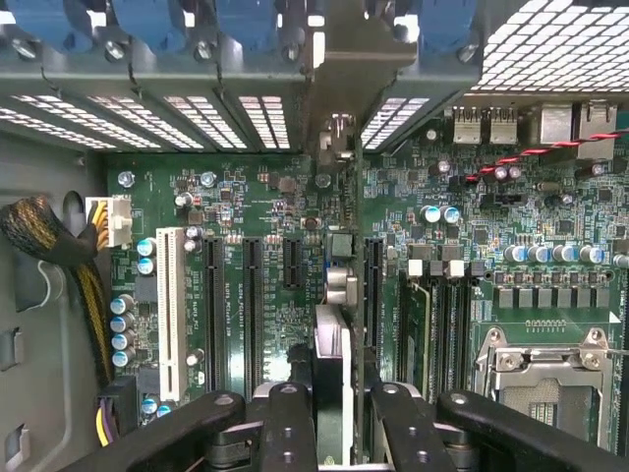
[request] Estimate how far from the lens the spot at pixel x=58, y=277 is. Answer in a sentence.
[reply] The camera sees the spot at pixel x=58, y=277 at a depth of 15.8 centimeters.
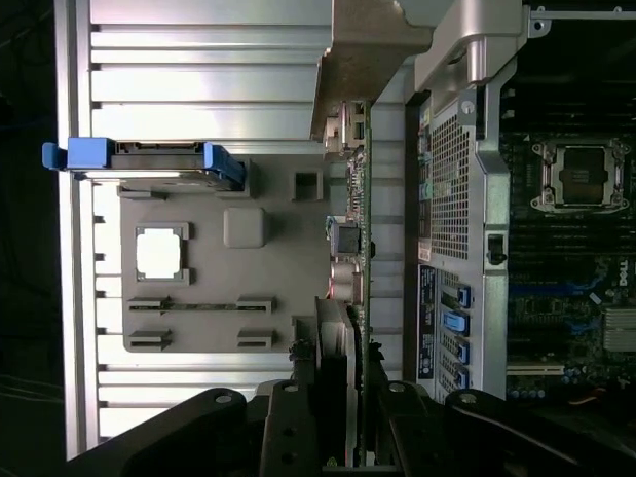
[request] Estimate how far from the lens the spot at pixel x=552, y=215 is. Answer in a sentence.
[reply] The camera sees the spot at pixel x=552, y=215 at a depth of 41.3 centimeters.
